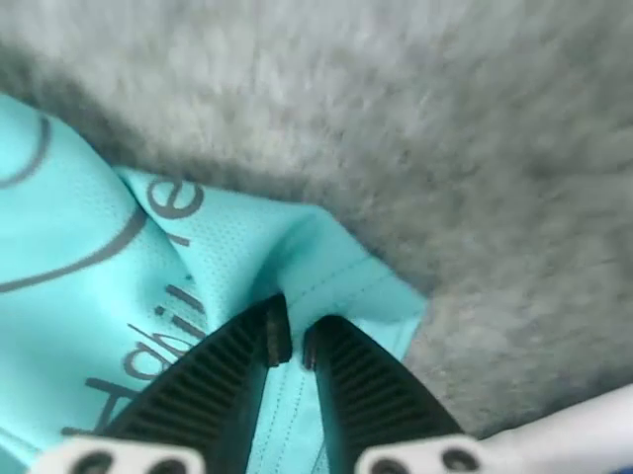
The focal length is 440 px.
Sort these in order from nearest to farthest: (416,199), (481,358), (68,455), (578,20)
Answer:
(68,455) → (578,20) → (416,199) → (481,358)

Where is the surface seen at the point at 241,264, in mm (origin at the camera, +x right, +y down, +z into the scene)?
(-21, 7, 108)

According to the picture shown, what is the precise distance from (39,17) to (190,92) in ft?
0.11

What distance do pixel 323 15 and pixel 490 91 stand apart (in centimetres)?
4.0

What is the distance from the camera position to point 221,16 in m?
0.10

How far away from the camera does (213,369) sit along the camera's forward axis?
9.8 cm

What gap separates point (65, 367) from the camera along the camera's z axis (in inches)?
5.11

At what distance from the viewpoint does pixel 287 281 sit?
118 millimetres

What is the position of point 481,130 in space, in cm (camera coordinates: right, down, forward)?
(3.6, -2.5, 10.4)

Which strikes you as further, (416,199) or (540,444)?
(540,444)

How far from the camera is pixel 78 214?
0.11 meters

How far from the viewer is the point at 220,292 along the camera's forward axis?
11.2 cm

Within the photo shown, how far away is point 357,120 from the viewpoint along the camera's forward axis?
0.10 m

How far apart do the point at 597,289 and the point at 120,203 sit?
0.13m

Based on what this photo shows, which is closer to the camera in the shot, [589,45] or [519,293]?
[589,45]

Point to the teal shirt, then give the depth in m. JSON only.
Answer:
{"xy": [108, 277], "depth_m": 0.116}

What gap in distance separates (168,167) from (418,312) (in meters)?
0.08

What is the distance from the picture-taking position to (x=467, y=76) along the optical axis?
0.10 m
